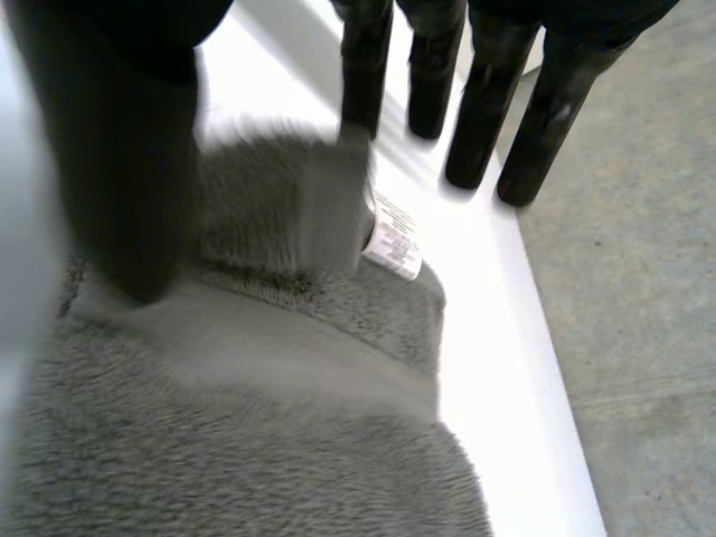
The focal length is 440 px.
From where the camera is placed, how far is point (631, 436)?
0.536 m

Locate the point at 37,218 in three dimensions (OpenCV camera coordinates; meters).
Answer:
(-0.091, -0.013, 0.125)

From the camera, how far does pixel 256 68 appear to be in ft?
0.810

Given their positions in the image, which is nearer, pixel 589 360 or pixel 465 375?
pixel 465 375

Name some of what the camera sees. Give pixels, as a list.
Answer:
- small white printed label (393, 247)

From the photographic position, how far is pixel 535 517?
1.154 feet

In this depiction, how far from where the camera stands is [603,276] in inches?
24.20

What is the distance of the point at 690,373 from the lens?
1.706 feet

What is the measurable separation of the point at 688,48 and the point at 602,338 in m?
0.453

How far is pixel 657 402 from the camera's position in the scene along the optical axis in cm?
53.1

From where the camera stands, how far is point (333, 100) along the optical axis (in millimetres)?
310

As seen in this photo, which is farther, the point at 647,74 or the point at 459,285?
the point at 647,74

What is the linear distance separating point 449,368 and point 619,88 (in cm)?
62.6

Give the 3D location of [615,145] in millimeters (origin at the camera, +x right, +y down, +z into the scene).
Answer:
(398, -181, 664)

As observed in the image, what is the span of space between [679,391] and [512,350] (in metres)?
0.242

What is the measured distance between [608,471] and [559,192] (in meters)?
0.401

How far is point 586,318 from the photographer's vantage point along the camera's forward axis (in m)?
0.611

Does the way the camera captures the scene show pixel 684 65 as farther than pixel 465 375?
Yes
